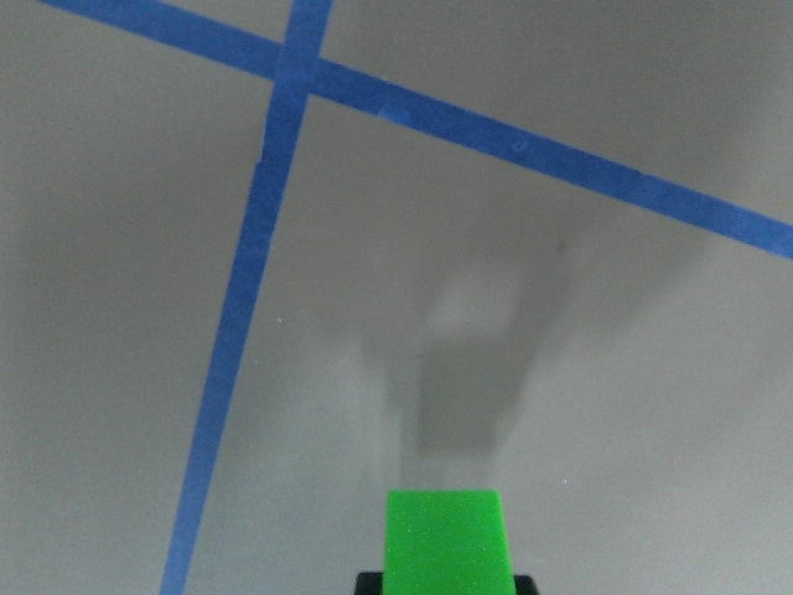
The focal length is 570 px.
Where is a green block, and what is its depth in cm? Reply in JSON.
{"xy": [447, 548], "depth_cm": 14.6}
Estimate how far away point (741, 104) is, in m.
0.166
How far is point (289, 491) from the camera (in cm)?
22.5
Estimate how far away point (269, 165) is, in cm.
17.1
